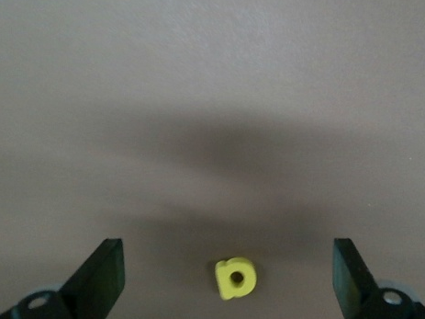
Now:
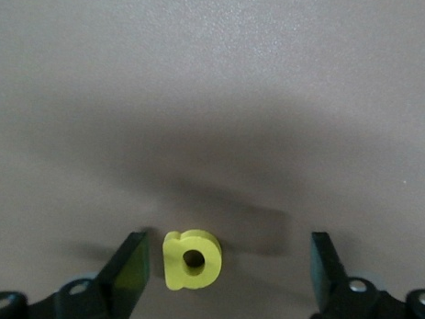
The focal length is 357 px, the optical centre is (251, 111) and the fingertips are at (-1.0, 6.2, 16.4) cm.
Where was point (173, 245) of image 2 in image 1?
[223, 270]
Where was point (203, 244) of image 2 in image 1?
[242, 266]
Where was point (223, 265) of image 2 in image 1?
[258, 276]
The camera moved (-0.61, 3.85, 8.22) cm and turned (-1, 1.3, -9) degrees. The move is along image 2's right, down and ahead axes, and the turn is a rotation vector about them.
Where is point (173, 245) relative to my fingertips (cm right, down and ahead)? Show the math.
Same point in image 1: (223, 270)
Lens distortion: small
With the camera's turn undone = (223, 270) rotated by (1, -1.3, 9) degrees = (191, 256)
Disparity in x = 191 - 173 = 18 px
Pixels from centre = 191 - 251 = -60 px
Depth = (focal length · move right - pixels from centre · move ahead) / disparity = (357 · (-0.61) - (-60) · 8.22) / 18 = (-217.77 - (-493.2)) / 18 = 275.43 / 18 = 15.3 cm
Right of the camera = (x - centre x) · depth / focal length = (173 - 251) · 15.3 / 357 = -3.3 cm
Down from the camera = (y - centre y) · depth / focal length = (245 - 111) · 15.3 / 357 = 5.7 cm
From the fingertips = (right, down, depth) - fingertips = (-3.3, 5.7, 15.3) - (-1.0, 6.2, 16.4) = (-2.3, -0.5, -1.1) cm
Between the fingers? maybe
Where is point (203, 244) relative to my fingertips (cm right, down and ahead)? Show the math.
Same point in image 1: (242, 266)
Lens distortion: small, but the shift is too small to rely on once the turn is undone
Depth by eye ≈ 15.9 cm
Right of the camera = (x - centre x) · depth / focal length = (203 - 251) · 15.9 / 357 = -2.1 cm
Down from the camera = (y - centre y) · depth / focal length = (244 - 111) · 15.9 / 357 = 5.9 cm
From the fingertips = (right, down, depth) - fingertips = (-2.1, 5.9, 15.9) - (-1.0, 6.2, 16.4) = (-1.1, -0.3, -0.5) cm
Between the fingers? yes
